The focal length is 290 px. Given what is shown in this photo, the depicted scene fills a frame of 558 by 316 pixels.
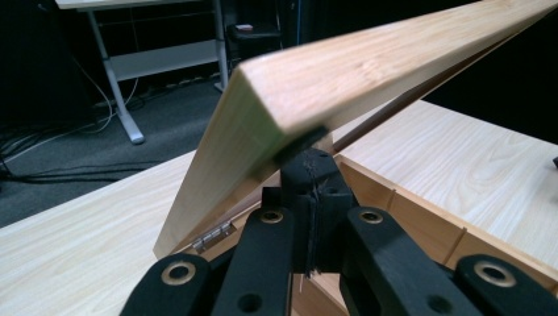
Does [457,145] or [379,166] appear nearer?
[379,166]

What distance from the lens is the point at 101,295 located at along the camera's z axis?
28.0 centimetres

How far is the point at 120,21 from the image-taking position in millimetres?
1600

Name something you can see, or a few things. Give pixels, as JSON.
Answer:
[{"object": "lid", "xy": [369, 79]}]

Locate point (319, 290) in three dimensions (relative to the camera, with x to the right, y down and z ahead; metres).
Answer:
(0.031, 0.103, 0.222)

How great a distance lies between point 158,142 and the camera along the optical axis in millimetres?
1632

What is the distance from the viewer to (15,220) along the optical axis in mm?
1160

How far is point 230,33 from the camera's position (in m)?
2.034

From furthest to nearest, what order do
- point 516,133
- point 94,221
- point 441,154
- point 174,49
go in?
point 174,49
point 516,133
point 441,154
point 94,221

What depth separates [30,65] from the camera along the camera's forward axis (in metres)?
1.492

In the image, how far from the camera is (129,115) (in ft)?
5.775

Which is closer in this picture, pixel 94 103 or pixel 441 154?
pixel 441 154

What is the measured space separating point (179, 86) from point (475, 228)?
2372 mm

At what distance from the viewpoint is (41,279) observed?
0.961ft

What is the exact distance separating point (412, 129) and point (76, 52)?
191.6cm

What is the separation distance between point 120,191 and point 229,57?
2.131 meters

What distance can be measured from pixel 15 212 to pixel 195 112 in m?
1.066

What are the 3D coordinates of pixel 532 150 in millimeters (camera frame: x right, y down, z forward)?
(441, -13, 494)
